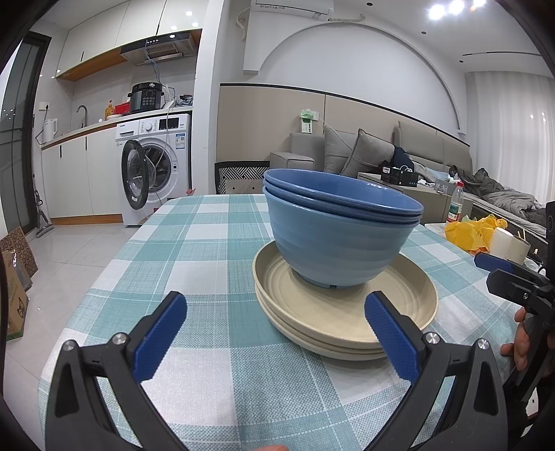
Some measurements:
Q1. what is distance of point (209,256) to the camera
[A] 0.08 m
[B] 0.30 m
[C] 0.15 m
A1. [B]

Q2. what is distance of point (137,171) to the camera
[A] 1.28 m
[B] 2.21 m
A2. [A]

Q3. what is distance of point (257,98) to the camera
[A] 0.57 m
[B] 1.75 m
[C] 1.00 m
[D] 0.32 m
A3. [B]

Q4. what is distance of point (256,135) to the camera
[A] 4.06 m
[B] 1.90 m
A4. [B]

Q5. what is distance of point (365,357) to the camera
[A] 0.03 m
[B] 0.12 m
[C] 0.06 m
[D] 0.01 m
A5. [B]

Q6. what is distance of point (302,136) to the camera
[A] 0.80 m
[B] 1.85 m
[C] 1.22 m
[D] 2.81 m
A6. [B]

Q7. Give me the range from the camera to point (240,215).
[A] 0.31 m
[B] 0.48 m
A7. [B]

Q8. Point (257,98) is how far from point (256,135)?
[A] 0.18 m
[B] 0.39 m
A8. [B]

